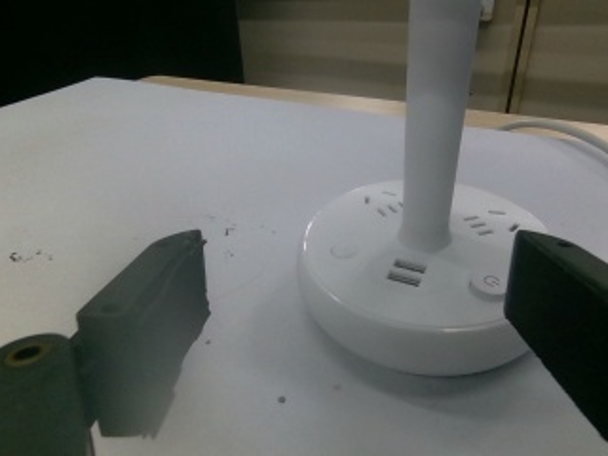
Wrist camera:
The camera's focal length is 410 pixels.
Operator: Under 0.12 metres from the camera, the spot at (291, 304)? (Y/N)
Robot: N.
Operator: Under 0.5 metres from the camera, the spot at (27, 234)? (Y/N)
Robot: Y.
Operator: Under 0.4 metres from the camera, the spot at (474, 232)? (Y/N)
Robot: Y.
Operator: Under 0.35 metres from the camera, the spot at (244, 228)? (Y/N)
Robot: Y.
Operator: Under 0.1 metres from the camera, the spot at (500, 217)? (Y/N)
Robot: N.
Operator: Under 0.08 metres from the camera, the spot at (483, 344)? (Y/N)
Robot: N.
